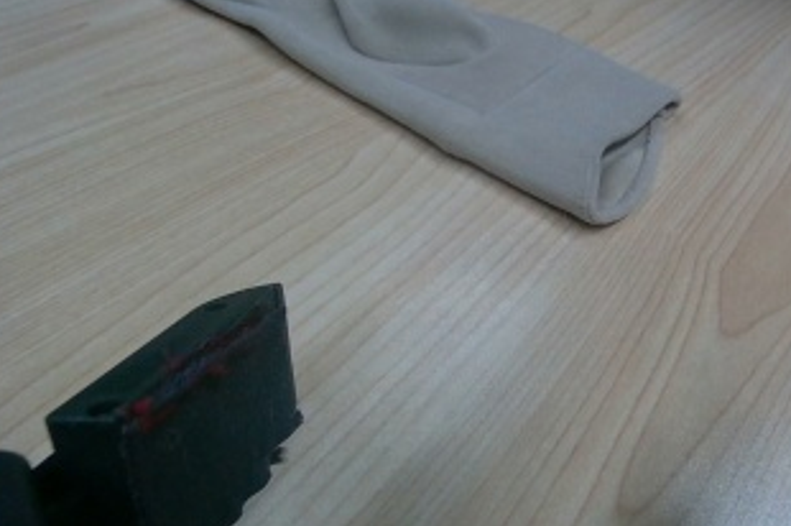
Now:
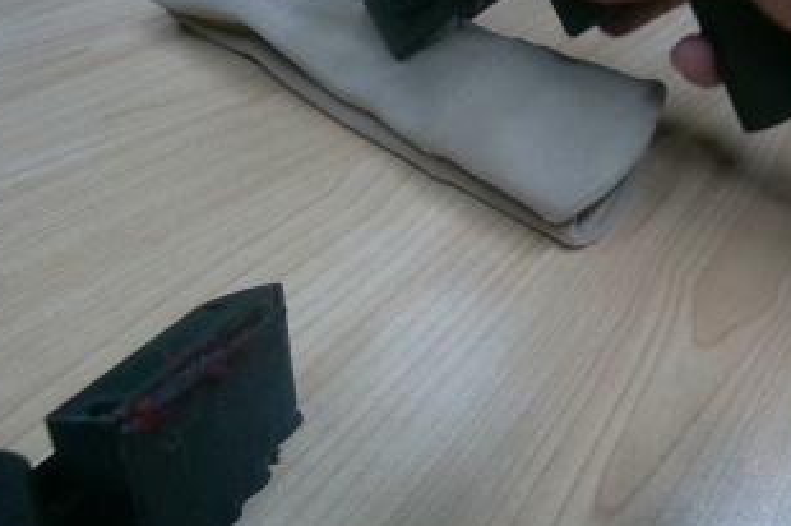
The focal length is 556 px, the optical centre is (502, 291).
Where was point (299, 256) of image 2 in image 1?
[305, 239]
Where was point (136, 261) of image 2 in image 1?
[136, 244]
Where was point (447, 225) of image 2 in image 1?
[460, 207]
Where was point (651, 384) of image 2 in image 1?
[676, 376]
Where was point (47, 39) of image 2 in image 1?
[45, 13]
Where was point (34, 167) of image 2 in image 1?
[31, 146]
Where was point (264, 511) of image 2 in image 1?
[268, 510]
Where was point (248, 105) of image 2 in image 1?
[252, 82]
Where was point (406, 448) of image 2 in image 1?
[418, 442]
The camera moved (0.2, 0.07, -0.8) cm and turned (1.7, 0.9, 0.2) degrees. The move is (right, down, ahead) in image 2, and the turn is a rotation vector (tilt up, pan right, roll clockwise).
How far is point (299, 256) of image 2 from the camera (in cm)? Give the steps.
Same point in image 1: (305, 239)
Lens distortion: small
With the camera's turn undone = (305, 239) rotated by (-1.7, -0.9, -0.2) degrees = (295, 256)
Parallax in x = 295 - 299 = -4 px, too small to triangulate
Estimated depth: about 17.0 cm
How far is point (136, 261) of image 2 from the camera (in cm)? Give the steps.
Same point in image 1: (136, 244)
Lens distortion: small
With the camera's turn undone = (136, 244) rotated by (-1.7, -0.9, -0.2) degrees = (124, 261)
Parallax in x = 124 - 136 = -12 px
Pixels from centre = 124 - 502 = -378 px
Depth = (focal length * move right - pixels from centre * move ahead) / parallax = (556 * 0.2 - (-378) * (-0.8)) / (-12) = (111.2 - 302.4) / (-12) = -191.2 / (-12) = 15.9 cm
